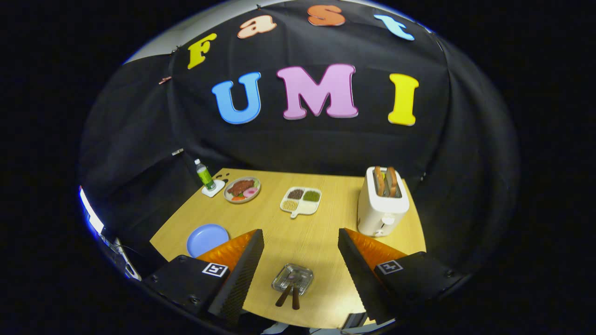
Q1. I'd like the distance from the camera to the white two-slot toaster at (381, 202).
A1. 33.7 cm.

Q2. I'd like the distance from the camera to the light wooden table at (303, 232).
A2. 47.9 cm.

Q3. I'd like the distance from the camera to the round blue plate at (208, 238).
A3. 46.3 cm.

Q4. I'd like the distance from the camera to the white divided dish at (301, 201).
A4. 61.3 cm.

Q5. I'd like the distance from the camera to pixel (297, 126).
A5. 71.1 cm.

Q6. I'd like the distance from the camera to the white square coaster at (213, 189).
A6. 77.2 cm.

